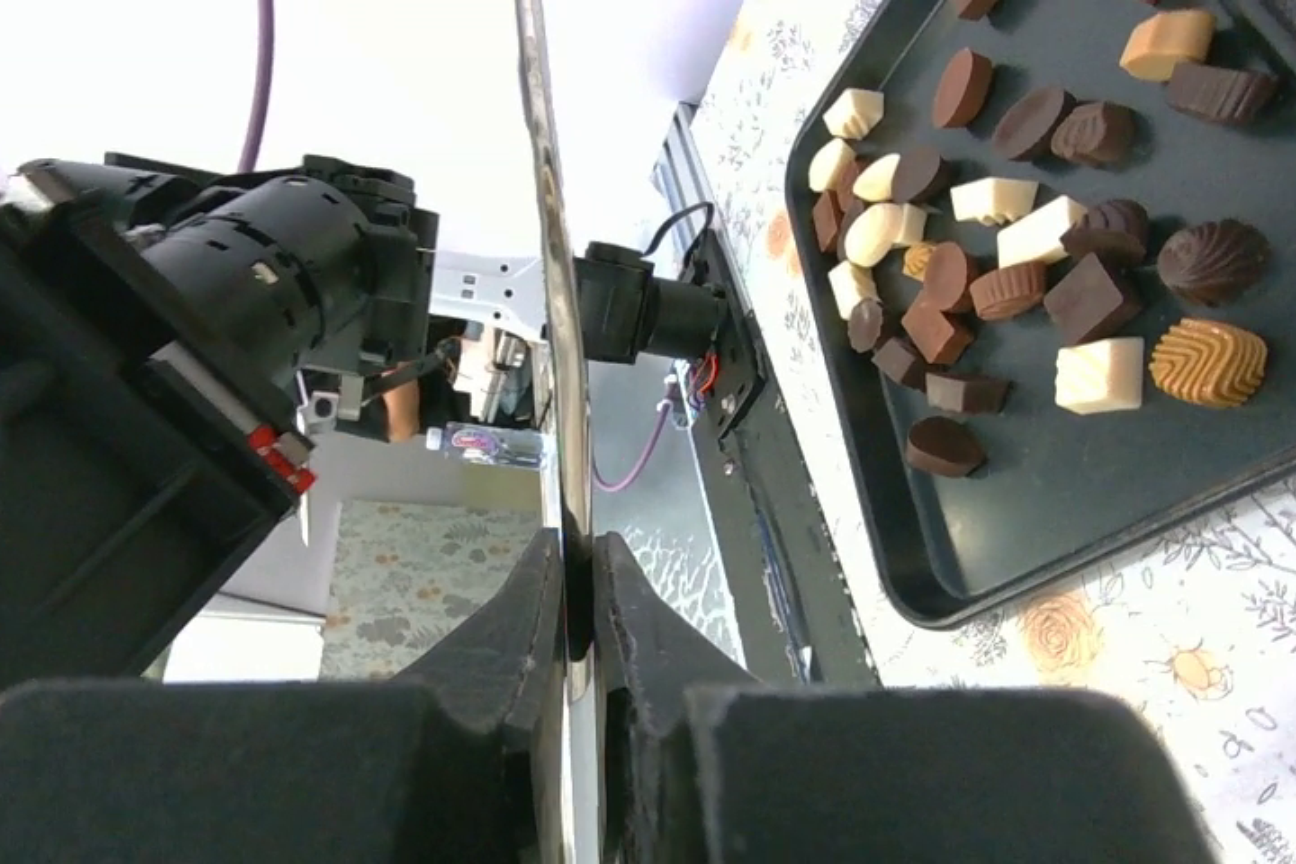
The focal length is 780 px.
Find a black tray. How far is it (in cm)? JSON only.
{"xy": [1093, 481], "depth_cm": 30.6}
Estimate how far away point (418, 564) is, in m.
2.445
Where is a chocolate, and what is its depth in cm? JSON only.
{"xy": [1214, 256], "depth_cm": 25.9}
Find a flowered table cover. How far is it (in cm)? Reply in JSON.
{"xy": [1194, 629], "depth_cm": 26.4}
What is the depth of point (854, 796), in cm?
3.0
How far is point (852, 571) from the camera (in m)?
0.447
